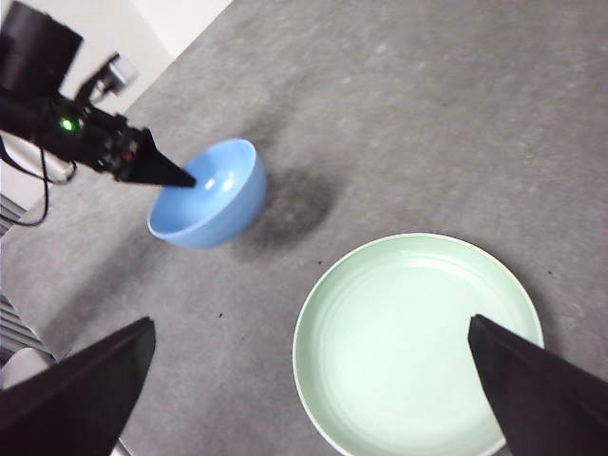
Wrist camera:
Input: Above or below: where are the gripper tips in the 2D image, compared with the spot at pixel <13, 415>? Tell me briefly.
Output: In the 2D image, the gripper tips are above the spot at pixel <13, 415>.
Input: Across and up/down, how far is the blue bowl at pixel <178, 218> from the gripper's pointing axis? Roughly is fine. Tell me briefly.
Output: Move 15 cm to the left and 10 cm down.
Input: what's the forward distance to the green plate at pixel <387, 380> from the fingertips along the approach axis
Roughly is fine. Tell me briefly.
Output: The green plate at pixel <387, 380>: 18 cm.
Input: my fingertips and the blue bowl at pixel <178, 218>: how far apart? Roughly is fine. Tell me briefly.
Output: roughly 40 cm
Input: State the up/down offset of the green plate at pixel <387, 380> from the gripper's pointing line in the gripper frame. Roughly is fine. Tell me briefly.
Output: Jog 18 cm down.
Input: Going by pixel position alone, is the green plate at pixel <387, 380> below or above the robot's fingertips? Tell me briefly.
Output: In the 2D image, the green plate at pixel <387, 380> is below the robot's fingertips.
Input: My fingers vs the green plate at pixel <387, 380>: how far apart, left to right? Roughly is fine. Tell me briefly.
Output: Close to 6 cm to the right.
